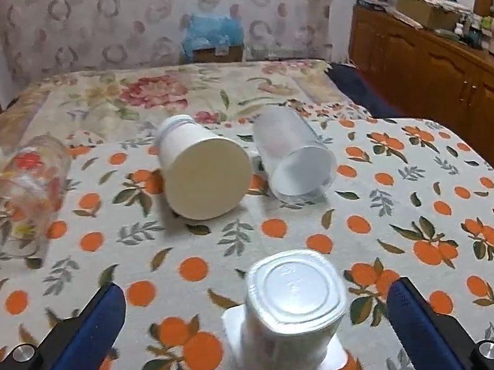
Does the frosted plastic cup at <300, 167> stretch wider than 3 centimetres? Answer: Yes.
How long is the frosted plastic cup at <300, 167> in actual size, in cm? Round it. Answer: 9
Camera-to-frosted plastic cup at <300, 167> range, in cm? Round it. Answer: 27
